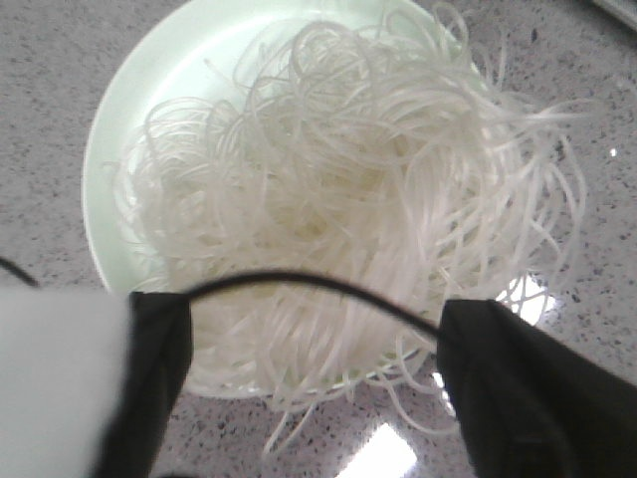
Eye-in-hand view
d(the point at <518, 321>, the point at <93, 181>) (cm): 19.6
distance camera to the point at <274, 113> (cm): 22.3
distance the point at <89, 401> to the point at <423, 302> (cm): 11.9
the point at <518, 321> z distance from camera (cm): 9.3
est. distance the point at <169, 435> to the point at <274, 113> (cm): 15.4
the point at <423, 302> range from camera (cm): 18.6
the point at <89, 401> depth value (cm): 10.8
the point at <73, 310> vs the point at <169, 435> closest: point at <73, 310>
